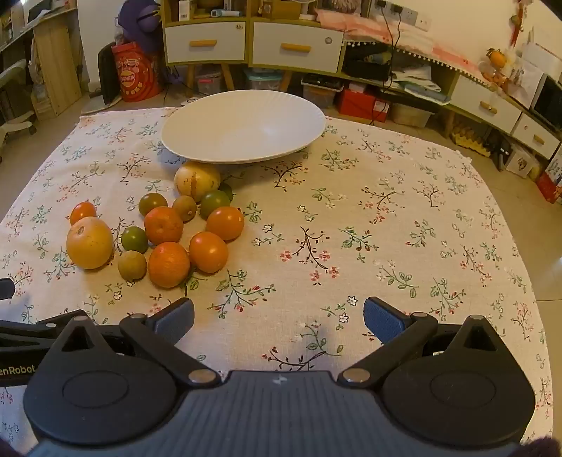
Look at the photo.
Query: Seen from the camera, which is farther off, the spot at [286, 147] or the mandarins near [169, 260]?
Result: spot at [286, 147]
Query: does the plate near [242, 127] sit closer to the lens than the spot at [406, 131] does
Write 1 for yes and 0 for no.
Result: 1
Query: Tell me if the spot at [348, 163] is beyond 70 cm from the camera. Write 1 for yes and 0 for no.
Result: 0
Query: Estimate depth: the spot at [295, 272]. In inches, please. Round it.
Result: 9
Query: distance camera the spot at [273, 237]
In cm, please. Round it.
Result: 24
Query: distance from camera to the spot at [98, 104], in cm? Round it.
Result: 108
